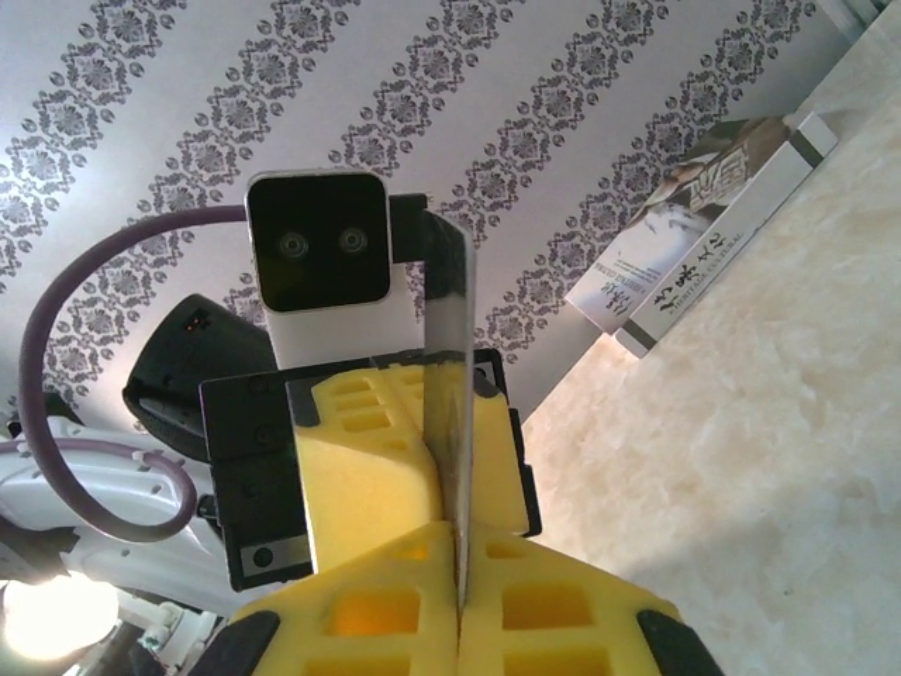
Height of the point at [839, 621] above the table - 0 centimeters
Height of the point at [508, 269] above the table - 12 centimeters
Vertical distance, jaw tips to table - 25 centimeters
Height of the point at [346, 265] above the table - 29 centimeters
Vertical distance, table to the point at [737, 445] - 0 centimeters
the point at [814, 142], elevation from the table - 2 centimeters
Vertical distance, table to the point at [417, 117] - 32 centimeters
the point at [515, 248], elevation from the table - 13 centimeters
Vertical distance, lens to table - 30 centimeters
